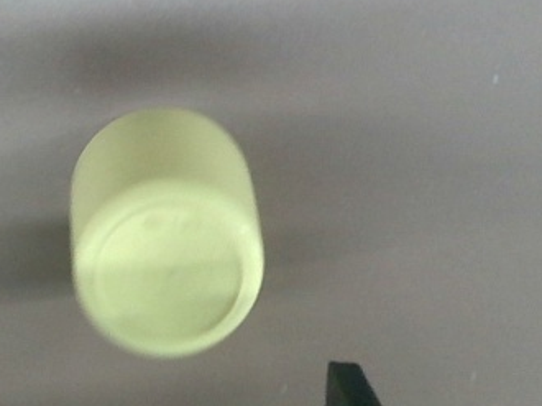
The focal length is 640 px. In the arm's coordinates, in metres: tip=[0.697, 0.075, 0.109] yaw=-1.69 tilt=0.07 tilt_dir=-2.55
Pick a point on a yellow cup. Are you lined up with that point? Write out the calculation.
Yellow cup: pixel (168, 250)
Going straight down, the gripper lands at: (146, 329)
Offset right in the image ~ 0.007 m
Offset up in the image ~ 0.025 m
Image right, in the arm's axes = (cos(yaw), sin(yaw)) = (cos(-1.69), sin(-1.69)) = (-0.119, -0.993)
Image up, in the arm's axes = (-sin(yaw), cos(yaw)) = (0.993, -0.119)
Move = offset right * image right + offset up * image up = 0.007 * (-0.119, -0.993) + 0.025 * (0.993, -0.119) = (0.024, -0.010) m
New position = tip + move = (0.697, 0.075) + (0.024, -0.010) = (0.721, 0.065) m
Distance to move = sqrt(0.024**2 + (-0.010)**2) = 0.026 m
Lined up (within 0.02 m)? 0.026 >= 0.02, so no
